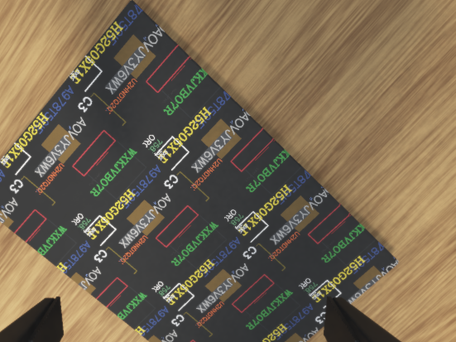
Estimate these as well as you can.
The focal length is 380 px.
The surface at x=400, y=169, relative to the gripper: left side or right side?
A: left
B: right
=> B
Sideways move to line up with the book, please.
=> Left: 0.8 cm
Give the lateral move that would center the gripper on the surface at x=184, y=113.
=> Left: 0.5 cm
I need the approach-axis distance from the fingertips to the book.
A: 3.5 cm
B: 7.1 cm
C: 10.2 cm
D: 5.0 cm
=> C
depth from camera for the surface at x=184, y=113
A: 32.3 cm
B: 21.3 cm
=> B
how far do I still have to push forward to be even with the surface at x=400, y=169
A: 11.1 cm
B: 6.0 cm
C: 1.8 cm
D: 3.3 cm
=> A
